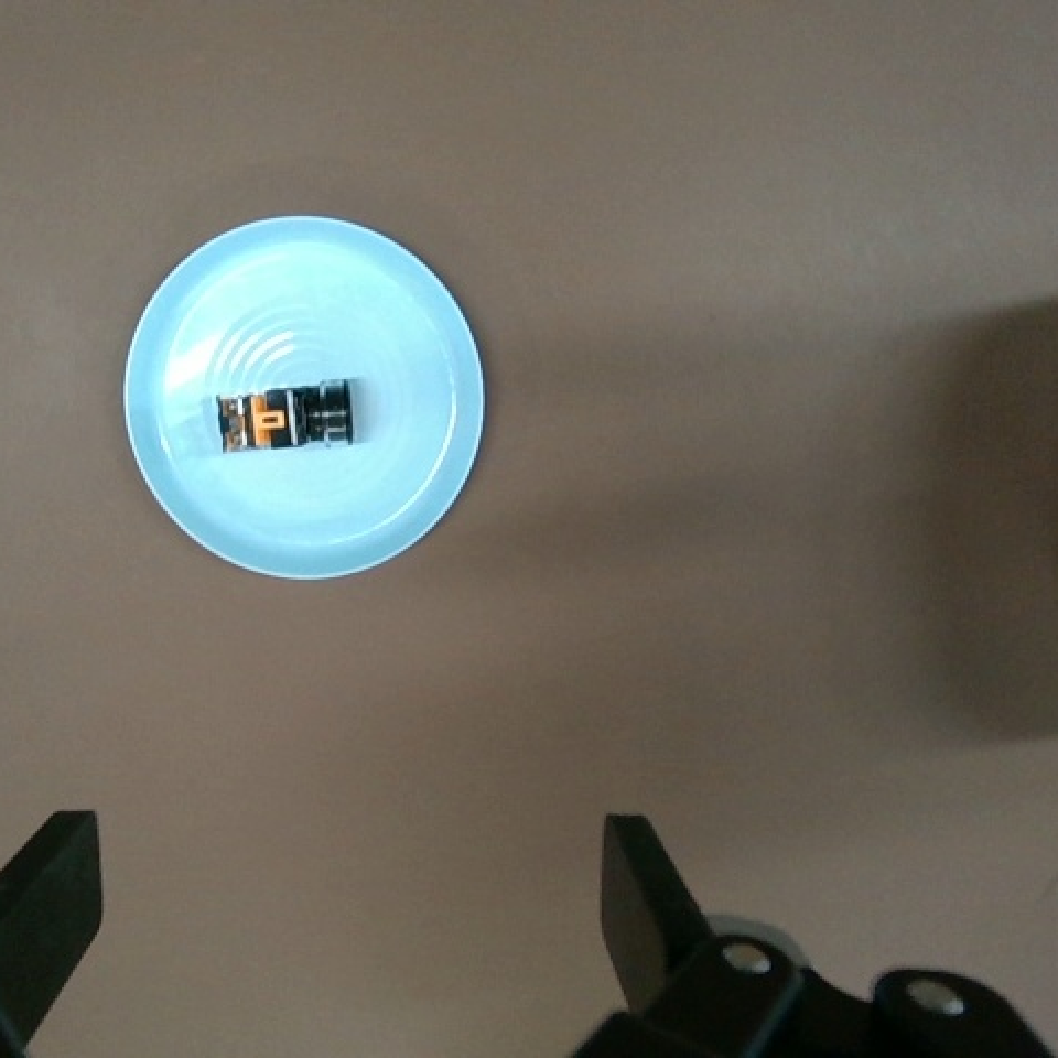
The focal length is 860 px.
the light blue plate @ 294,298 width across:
0.184 meters
